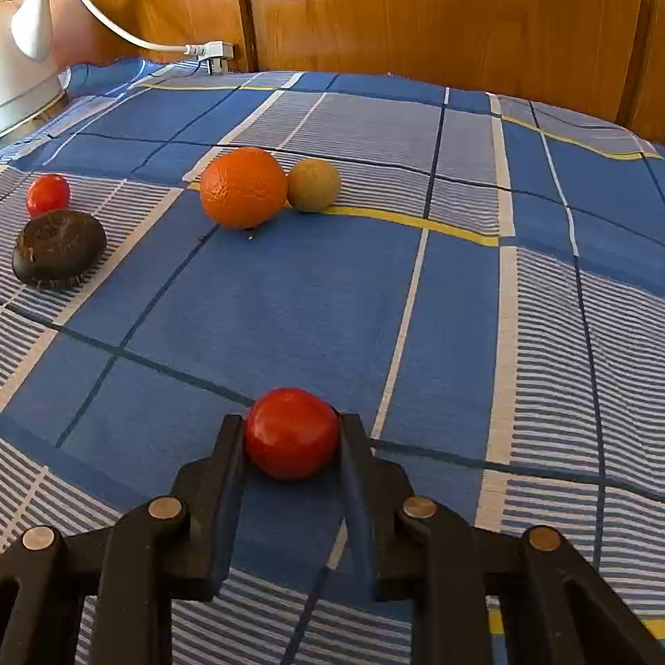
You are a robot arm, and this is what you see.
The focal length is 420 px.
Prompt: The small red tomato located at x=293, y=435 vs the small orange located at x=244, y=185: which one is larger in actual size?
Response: small orange

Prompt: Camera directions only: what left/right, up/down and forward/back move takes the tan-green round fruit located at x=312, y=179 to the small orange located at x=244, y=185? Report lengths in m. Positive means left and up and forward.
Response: (+0.030, -0.008, -0.017)

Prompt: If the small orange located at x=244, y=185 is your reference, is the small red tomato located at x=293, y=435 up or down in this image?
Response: down

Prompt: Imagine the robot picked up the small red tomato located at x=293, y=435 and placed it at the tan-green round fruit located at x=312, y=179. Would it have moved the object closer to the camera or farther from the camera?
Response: farther

